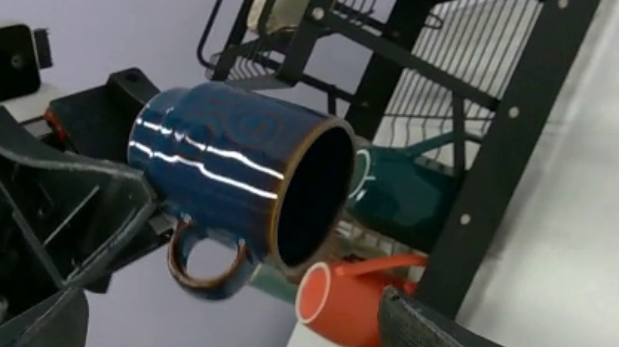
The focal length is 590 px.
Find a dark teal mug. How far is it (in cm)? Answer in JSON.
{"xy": [248, 168], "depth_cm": 20.7}
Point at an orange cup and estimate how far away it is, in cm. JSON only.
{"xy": [337, 292], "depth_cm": 49.3}
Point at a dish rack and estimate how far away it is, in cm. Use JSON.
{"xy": [477, 42], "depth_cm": 63.4}
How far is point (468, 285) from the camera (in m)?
0.49
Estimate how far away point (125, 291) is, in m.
0.82
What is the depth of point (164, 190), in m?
0.23
